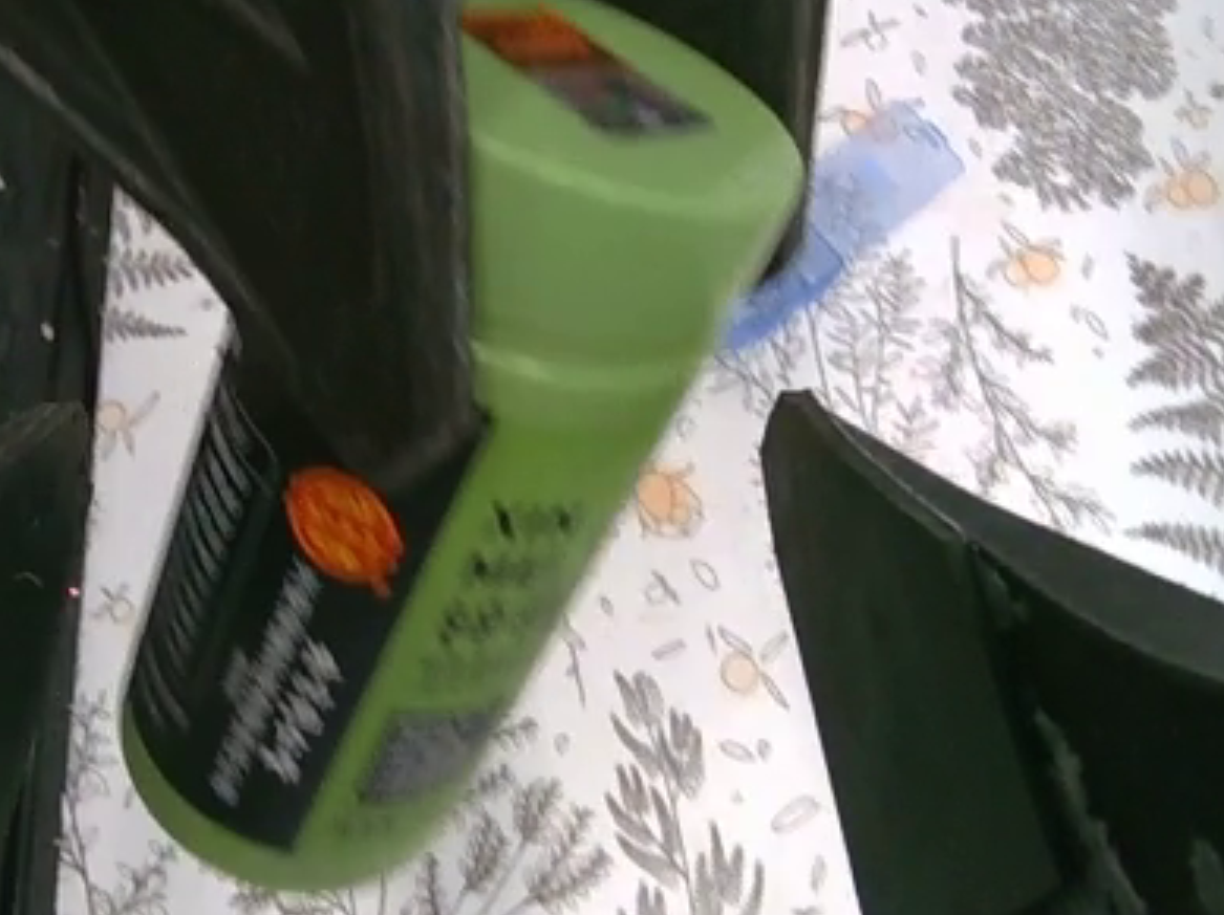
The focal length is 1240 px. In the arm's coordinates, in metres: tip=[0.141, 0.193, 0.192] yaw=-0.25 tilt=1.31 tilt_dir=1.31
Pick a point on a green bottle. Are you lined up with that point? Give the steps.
Green bottle: pixel (482, 457)
Going straight down, the gripper lands at: (427, 433)
Offset right in the picture: about 0.005 m
Offset up in the picture: about -0.013 m
Picture right, in the arm's axes = (cos(yaw), sin(yaw)) = (cos(-0.25), sin(-0.25)) = (0.969, -0.247)
Picture up, in the arm's axes = (-sin(yaw), cos(yaw)) = (0.247, 0.969)
Move = offset right * picture right + offset up * picture up = 0.005 * (0.969, -0.247) + (-0.013) * (0.247, 0.969) = (0.002, -0.014) m
New position = tip + move = (0.141, 0.193) + (0.002, -0.014) = (0.143, 0.179) m
Length of the move = sqrt(0.002^2 + (-0.014)^2) = 0.014 m
Lined up (within 0.02 m)? 0.014 < 0.02, so yes
